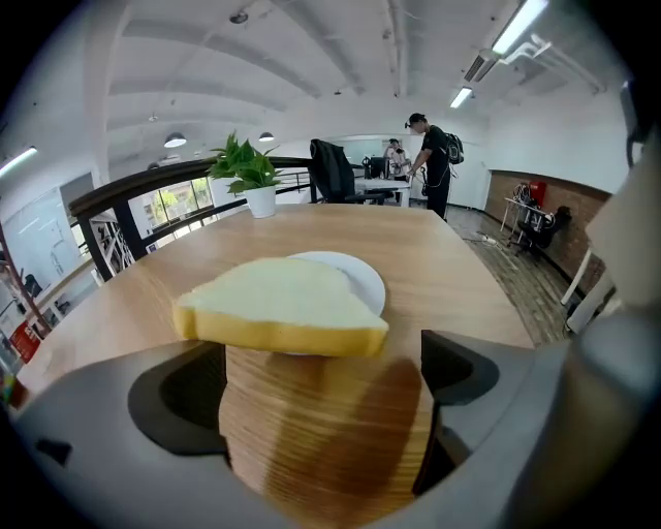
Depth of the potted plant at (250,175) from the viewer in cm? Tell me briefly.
The camera is 38.9cm from the potted plant at (250,175).

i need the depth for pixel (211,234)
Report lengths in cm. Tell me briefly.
It's about 39.2cm away.

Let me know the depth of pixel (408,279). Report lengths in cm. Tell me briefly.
Roughly 18.1cm from the viewpoint.

